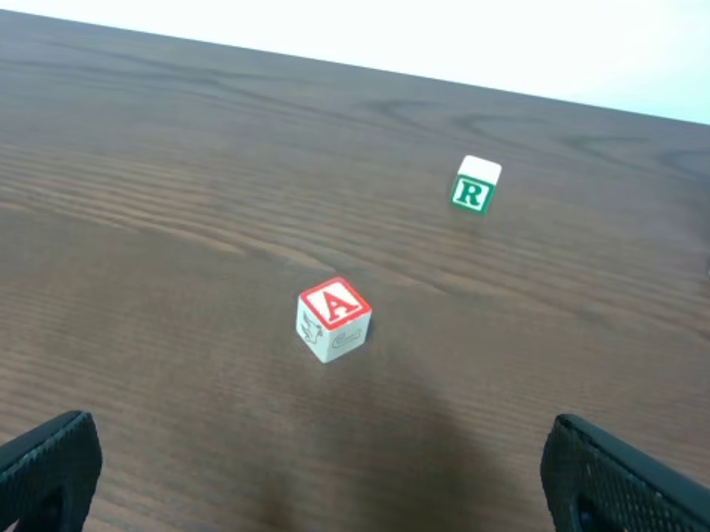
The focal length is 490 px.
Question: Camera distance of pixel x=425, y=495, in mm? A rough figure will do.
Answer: 228 mm

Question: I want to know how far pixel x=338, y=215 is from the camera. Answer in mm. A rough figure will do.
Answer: 370 mm

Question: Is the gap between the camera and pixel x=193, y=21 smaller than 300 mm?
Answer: no

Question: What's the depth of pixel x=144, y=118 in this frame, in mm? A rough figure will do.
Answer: 437 mm

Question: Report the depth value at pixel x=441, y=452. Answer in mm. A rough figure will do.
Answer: 244 mm

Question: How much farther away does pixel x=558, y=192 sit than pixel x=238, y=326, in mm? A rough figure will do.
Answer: 153 mm

